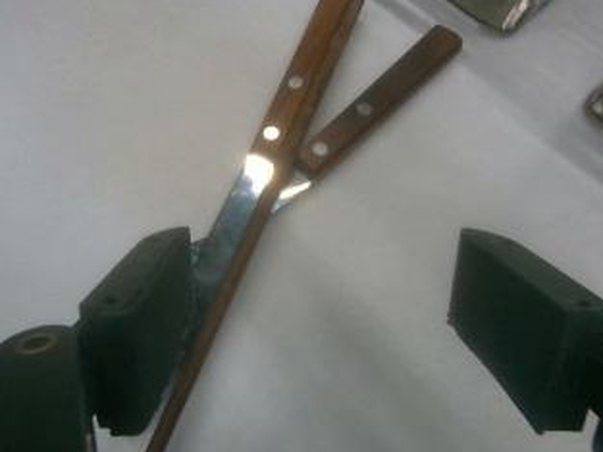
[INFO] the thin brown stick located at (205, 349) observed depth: 14.2cm
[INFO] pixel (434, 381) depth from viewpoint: 14.6cm
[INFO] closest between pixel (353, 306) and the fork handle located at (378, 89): pixel (353, 306)
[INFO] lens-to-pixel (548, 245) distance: 16.5cm
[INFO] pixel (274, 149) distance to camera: 16.6cm
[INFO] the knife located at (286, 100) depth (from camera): 17.4cm
